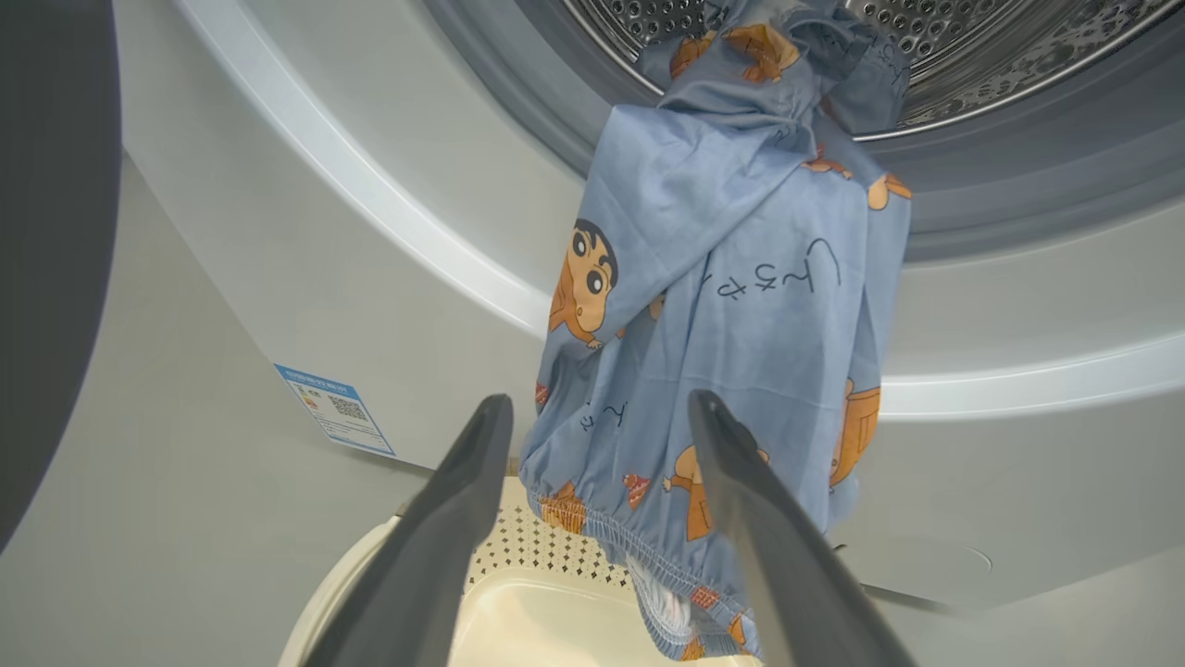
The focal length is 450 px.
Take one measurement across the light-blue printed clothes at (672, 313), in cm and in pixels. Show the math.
Actual size ~ 13.3 cm
Endpoints: (554, 291), (884, 354)
Size in the image = sqrt((884 - 554)**2 + (354 - 291)**2) = 336 px
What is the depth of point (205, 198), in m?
0.201
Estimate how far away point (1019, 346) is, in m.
0.195
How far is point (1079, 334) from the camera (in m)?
0.185
